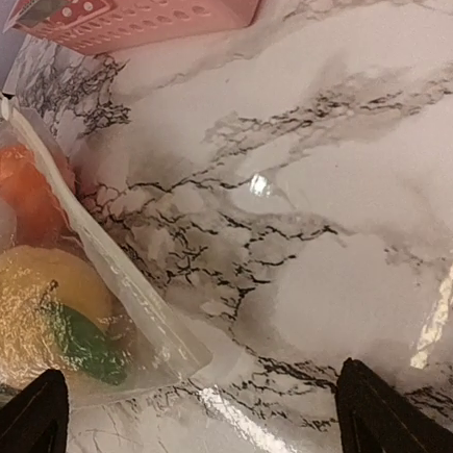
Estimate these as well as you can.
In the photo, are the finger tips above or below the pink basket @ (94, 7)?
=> In the photo, the finger tips are below the pink basket @ (94, 7).
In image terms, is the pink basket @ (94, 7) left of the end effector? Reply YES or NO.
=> YES
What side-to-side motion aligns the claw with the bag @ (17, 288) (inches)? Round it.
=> Relative to the jaws, the side-to-side position of the bag @ (17, 288) is 3 inches left.
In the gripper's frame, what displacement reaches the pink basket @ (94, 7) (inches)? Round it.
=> Using the gripper's own axes, the move from the fingertips to the pink basket @ (94, 7) is 2 inches left, 4 inches up and 6 inches forward.
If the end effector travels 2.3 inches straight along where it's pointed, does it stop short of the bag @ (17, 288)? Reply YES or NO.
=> NO
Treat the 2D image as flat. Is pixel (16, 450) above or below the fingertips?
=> In the 2D image, pixel (16, 450) is below the fingertips.
